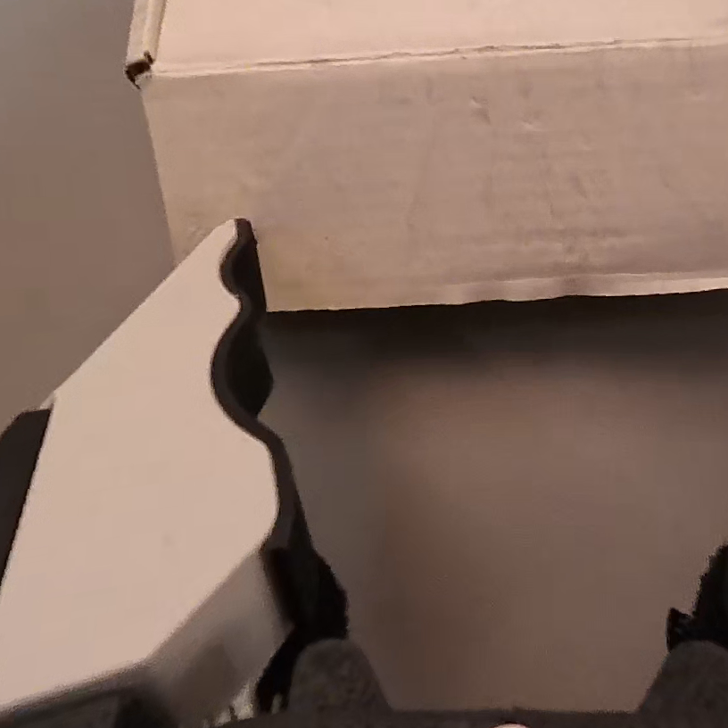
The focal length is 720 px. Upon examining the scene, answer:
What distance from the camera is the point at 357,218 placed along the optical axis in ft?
0.490

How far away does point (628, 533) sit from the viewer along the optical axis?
0.156m

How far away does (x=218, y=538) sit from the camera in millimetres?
79

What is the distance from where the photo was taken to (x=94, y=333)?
0.201m

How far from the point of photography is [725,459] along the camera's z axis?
15.3cm

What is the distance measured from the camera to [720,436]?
154 millimetres

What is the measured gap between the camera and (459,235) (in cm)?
14.5
